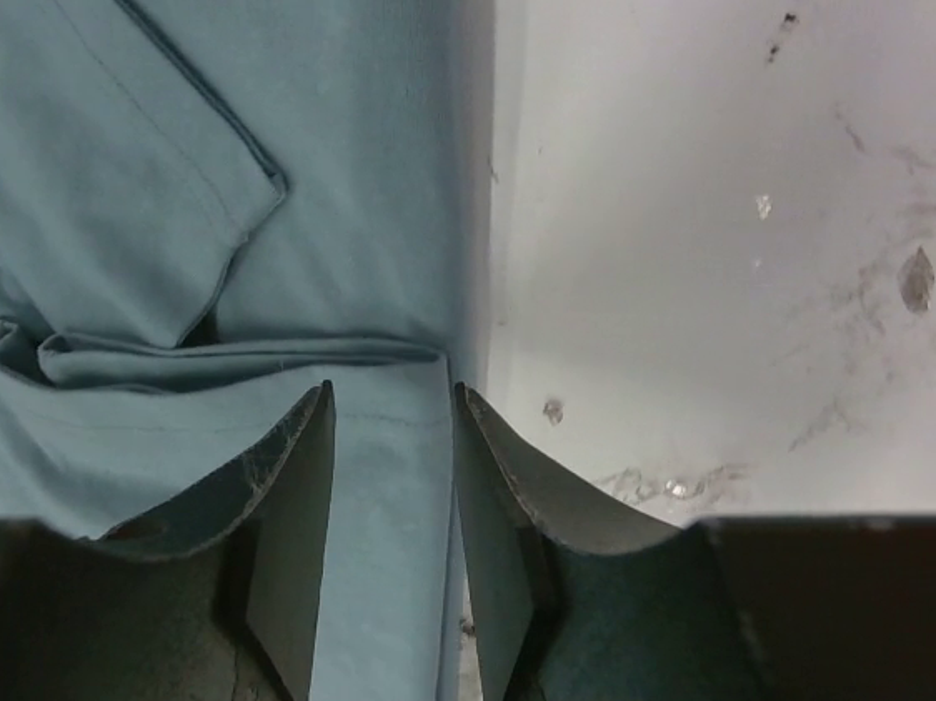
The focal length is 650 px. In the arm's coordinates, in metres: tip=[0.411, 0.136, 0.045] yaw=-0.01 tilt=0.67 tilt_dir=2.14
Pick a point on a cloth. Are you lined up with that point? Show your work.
Cloth: at (167, 195)
Going straight down, the gripper lands at: (426, 370)
Error right in the picture ≈ -0.076 m
Error up in the picture ≈ 0.041 m
Picture right, in the arm's axes = (cos(yaw), sin(yaw)) = (cos(-0.01), sin(-0.01)) = (1.000, -0.010)
Picture up, in the arm's axes = (-sin(yaw), cos(yaw)) = (0.010, 1.000)
Move = error right * picture right + error up * picture up = -0.076 * (1.000, -0.010) + 0.041 * (0.010, 1.000) = (-0.076, 0.042) m
Target = tip + move = (0.411, 0.136) + (-0.076, 0.042) = (0.335, 0.178) m
Length of the move = sqrt((-0.076)^2 + 0.042^2) = 0.087 m
Lined up (within 0.02 m)? 0.087 >= 0.02, so no
